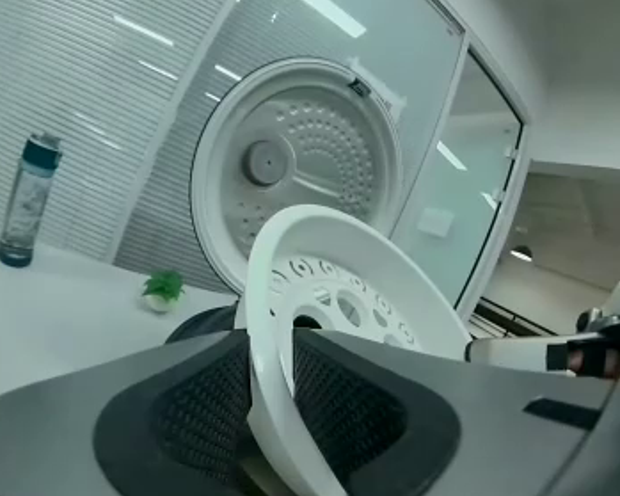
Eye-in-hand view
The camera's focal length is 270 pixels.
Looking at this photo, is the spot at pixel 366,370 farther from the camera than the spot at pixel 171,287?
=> Nope
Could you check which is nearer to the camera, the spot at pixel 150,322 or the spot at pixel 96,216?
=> spot at pixel 150,322
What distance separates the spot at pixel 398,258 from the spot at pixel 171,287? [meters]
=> 0.462
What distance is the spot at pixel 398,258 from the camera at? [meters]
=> 0.234
